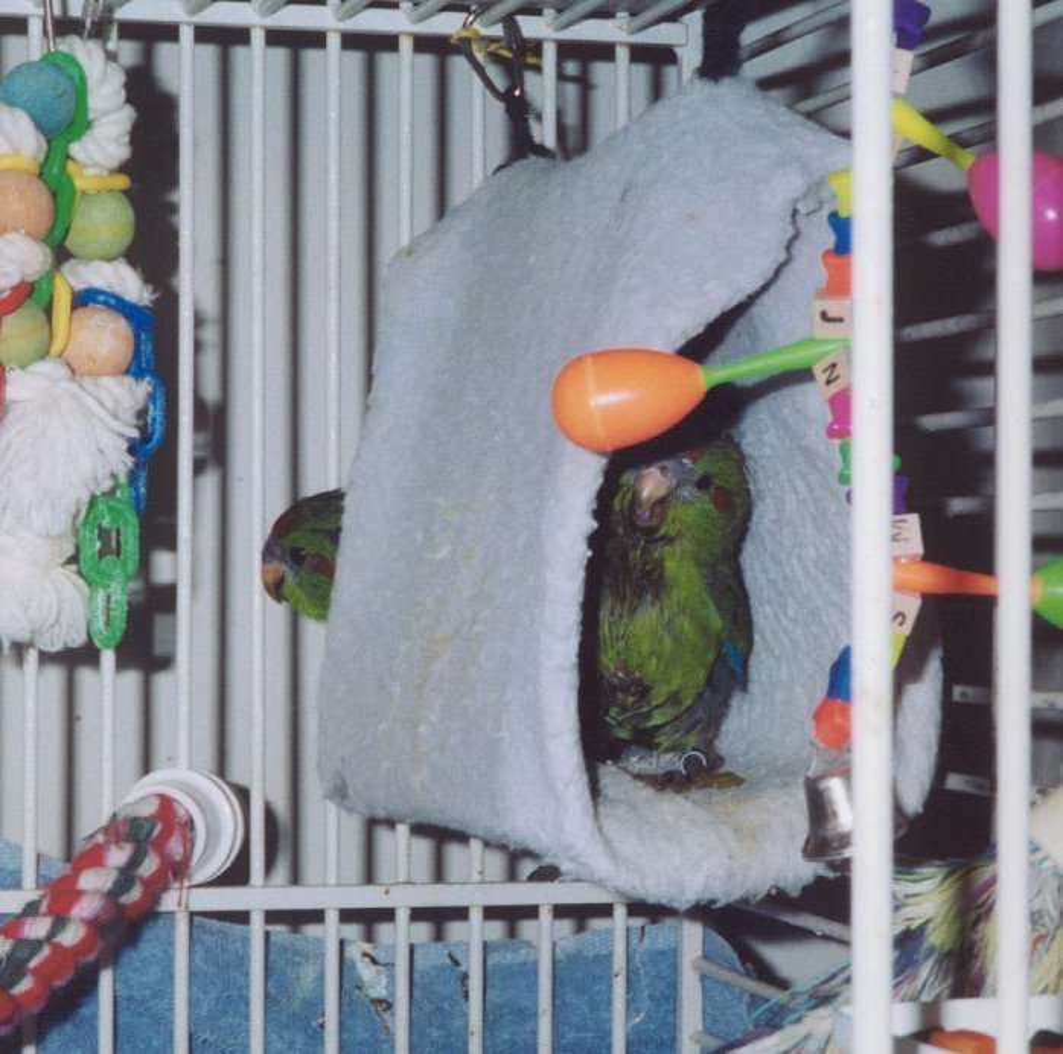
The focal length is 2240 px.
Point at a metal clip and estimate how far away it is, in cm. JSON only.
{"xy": [507, 52], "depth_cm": 86.7}
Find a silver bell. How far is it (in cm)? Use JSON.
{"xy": [835, 817], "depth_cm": 63.3}
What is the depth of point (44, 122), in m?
0.779
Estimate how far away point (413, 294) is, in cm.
84.2
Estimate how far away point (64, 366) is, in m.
0.792
